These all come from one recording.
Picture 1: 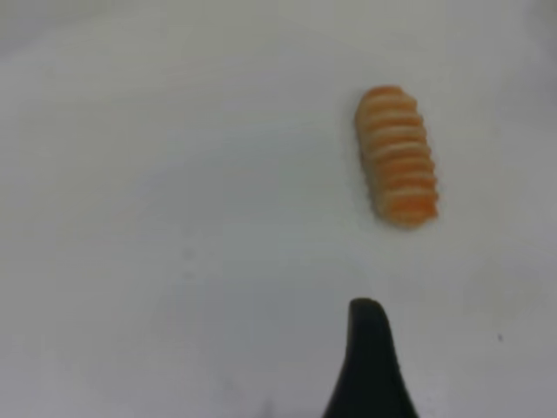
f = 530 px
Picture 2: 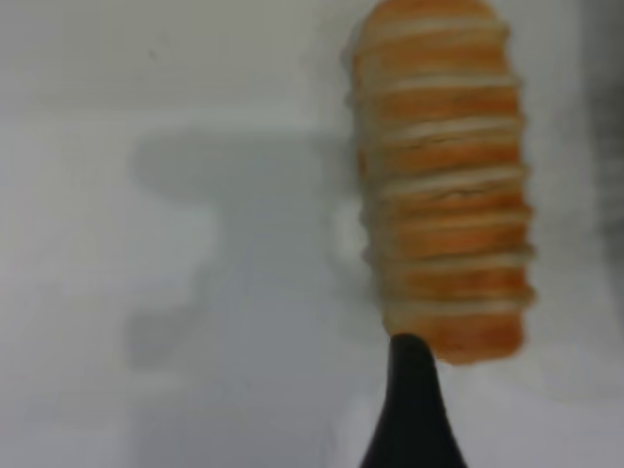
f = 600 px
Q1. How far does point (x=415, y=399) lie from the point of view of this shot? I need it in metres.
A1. 0.100

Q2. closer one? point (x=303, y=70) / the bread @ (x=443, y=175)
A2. bread @ (x=443, y=175)

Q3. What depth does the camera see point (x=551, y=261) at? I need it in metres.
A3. 0.266

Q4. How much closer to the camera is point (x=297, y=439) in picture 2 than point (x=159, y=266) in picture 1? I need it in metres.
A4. 0.255

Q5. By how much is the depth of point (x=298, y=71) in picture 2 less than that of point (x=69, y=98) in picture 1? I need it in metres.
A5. 0.328

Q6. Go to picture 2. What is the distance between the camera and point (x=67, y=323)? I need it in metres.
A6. 0.242

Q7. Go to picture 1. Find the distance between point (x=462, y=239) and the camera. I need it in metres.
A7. 0.507

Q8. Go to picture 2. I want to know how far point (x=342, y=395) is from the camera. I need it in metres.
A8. 0.256

